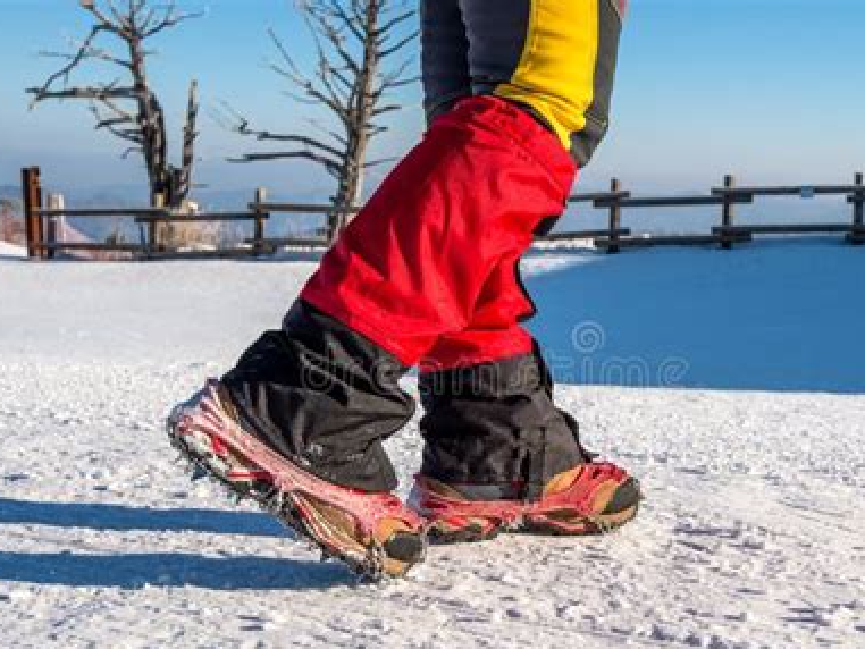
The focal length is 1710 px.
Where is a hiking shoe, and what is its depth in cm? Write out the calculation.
Position in the image: (296, 491)
Edges: (171, 414), (418, 561)
Size in the image = √((418 - 171)² + (561 - 414)²) = 287 px
Real size ≈ 28.4 cm
Depth = focal length · real size / size in the image = 1710 · 28.4 / 287 = 169.2 cm
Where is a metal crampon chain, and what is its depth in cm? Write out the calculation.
Position in the image: (273, 507)
Edges: (166, 430), (382, 577)
Size in the image = √((382 - 166)² + (577 - 430)²) = 261 px
Real size ≈ 25.3 cm
Depth = focal length · real size / size in the image = 1710 · 25.3 / 261 = 165.8 cm
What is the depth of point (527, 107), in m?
1.76
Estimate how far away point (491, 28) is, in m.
1.82
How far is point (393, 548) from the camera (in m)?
1.72
